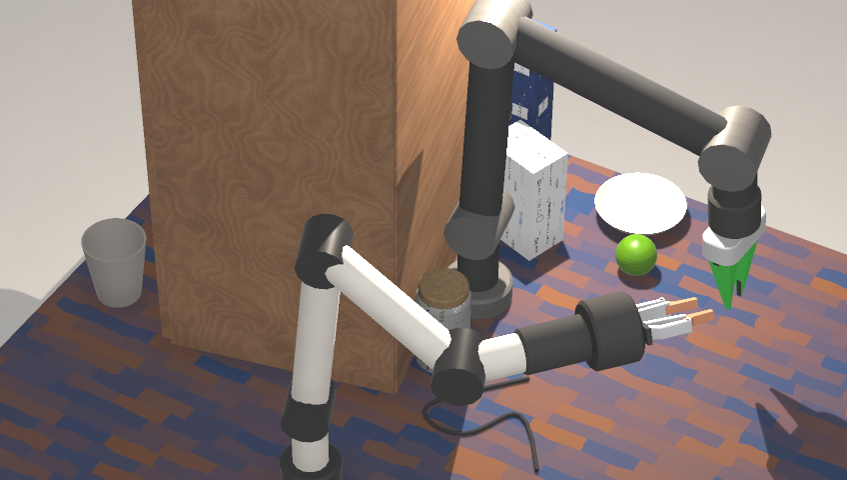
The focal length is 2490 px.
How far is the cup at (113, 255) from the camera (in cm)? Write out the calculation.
Actual span ≈ 11.8 cm
Endpoints: (113, 218), (113, 306)
Span in the image = 306 - 218 = 88 px
Depth = focal length · actual span / span in the image = 2490 · 11.8 / 88 = 333.9 cm
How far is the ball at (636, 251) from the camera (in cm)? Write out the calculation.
Actual span ≈ 5.5 cm
Endpoints: (636, 234), (636, 275)
Span in the image = 275 - 234 = 41 px
Depth = focal length · actual span / span in the image = 2490 · 5.5 / 41 = 334.0 cm
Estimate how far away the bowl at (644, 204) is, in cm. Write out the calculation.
Actual span ≈ 12.6 cm
Endpoints: (595, 204), (686, 204)
Span in the image = 686 - 595 = 91 px
Depth = focal length · actual span / span in the image = 2490 · 12.6 / 91 = 344.8 cm
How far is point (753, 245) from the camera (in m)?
3.156
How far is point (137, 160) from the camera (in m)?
4.590
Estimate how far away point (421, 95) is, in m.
3.006
